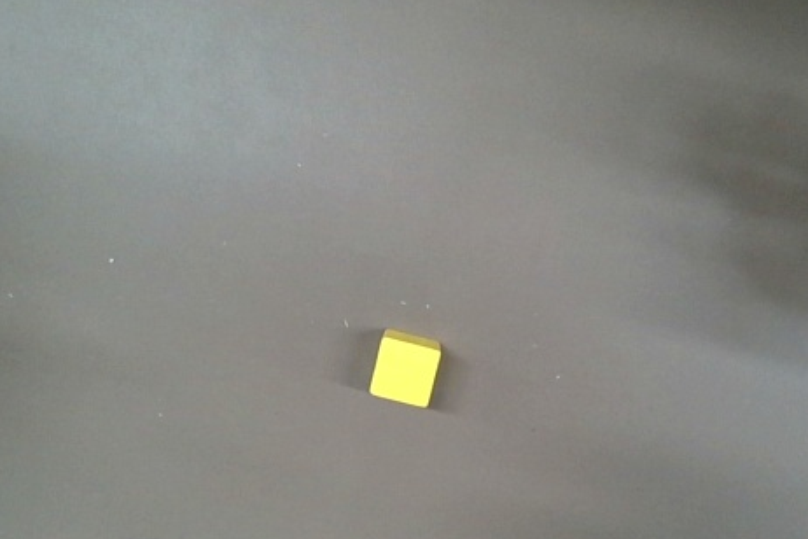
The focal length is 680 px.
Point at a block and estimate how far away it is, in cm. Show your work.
Pixel: (408, 370)
Edge pixels: (397, 402), (414, 336)
Size in pixels = sqrt((414 - 397)**2 + (402 - 336)**2) = 68 px
Physical size ~ 5.6 cm
Depth = focal length * physical size / size in pixels = 680 * 5.6 / 68 = 56.0 cm
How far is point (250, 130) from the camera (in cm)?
58.2
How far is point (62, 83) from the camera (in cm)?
58.6
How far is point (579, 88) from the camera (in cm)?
56.3
